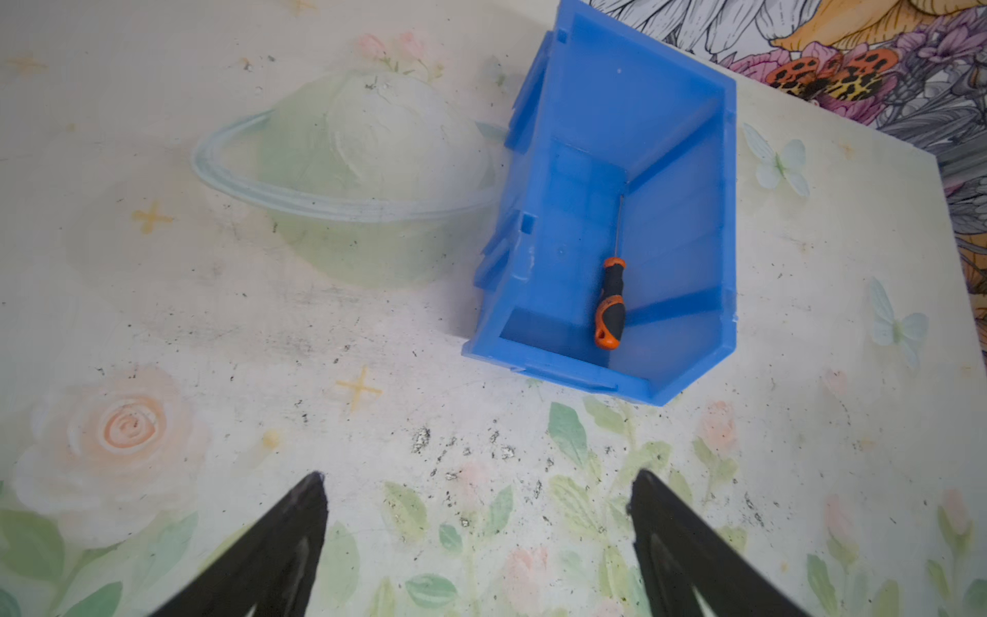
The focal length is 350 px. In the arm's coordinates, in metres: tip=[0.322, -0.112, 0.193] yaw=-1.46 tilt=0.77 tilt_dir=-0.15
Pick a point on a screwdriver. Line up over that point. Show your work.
Screwdriver: at (612, 305)
Spot straight below the gripper: (420, 435)
Gap right in the picture ≈ 0.158 m
Gap up in the picture ≈ 0.098 m
Picture right, in the arm's axes = (cos(yaw), sin(yaw)) = (cos(-1.46), sin(-1.46)) = (0.111, -0.994)
Picture up, in the arm's axes = (-sin(yaw), cos(yaw)) = (0.994, 0.111)
Move = gap right · picture right + gap up · picture up = 0.158 · (0.111, -0.994) + 0.098 · (0.994, 0.111) = (0.115, -0.146) m
New position = tip + move = (0.322, -0.112) + (0.115, -0.146) = (0.437, -0.258) m
Length of the move = √(0.115² + (-0.146)²) = 0.186 m
Lined up to begin with (within 0.02 m)? 0.186 ≥ 0.02, so no
